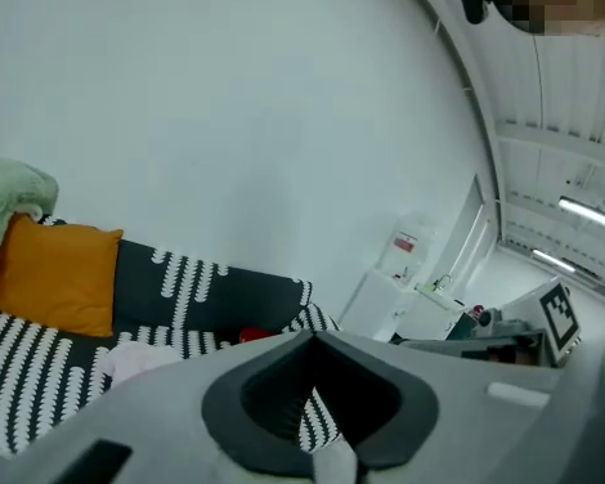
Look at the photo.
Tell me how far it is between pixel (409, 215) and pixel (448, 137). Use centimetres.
89.9 centimetres.
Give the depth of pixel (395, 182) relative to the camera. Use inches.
46.7 inches.
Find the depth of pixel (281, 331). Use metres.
1.006 metres.
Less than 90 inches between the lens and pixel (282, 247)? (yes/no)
Yes.
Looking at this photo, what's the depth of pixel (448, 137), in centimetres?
133.0 centimetres.
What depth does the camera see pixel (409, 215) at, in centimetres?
128.3 centimetres.
